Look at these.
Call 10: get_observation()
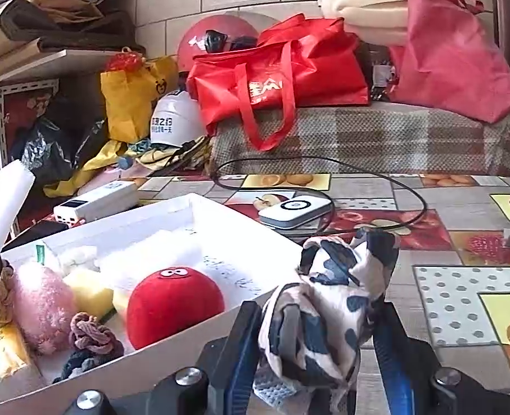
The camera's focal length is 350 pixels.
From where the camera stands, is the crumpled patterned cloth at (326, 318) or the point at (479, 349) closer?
The crumpled patterned cloth at (326, 318)
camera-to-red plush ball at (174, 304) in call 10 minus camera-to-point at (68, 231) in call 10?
-17.2 centimetres
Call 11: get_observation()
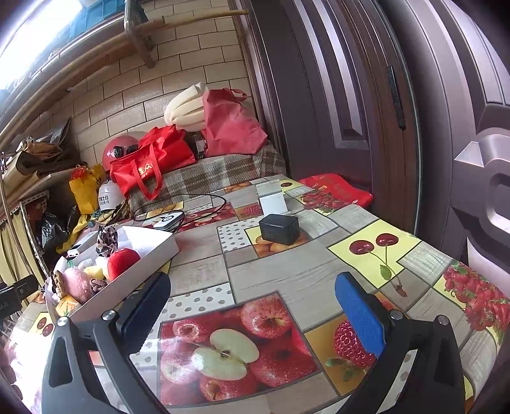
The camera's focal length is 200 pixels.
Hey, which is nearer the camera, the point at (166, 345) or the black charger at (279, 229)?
The point at (166, 345)
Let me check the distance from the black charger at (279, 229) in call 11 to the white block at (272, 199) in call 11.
13.1 centimetres
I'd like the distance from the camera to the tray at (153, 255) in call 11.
31.3 centimetres
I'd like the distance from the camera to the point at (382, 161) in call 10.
68.8 centimetres
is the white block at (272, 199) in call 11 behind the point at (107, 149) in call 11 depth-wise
No
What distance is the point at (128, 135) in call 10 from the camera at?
96.1 centimetres
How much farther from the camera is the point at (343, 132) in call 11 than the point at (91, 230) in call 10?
28.0 centimetres
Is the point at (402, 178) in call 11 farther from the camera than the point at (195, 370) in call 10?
Yes
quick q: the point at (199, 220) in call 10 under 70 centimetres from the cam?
Yes
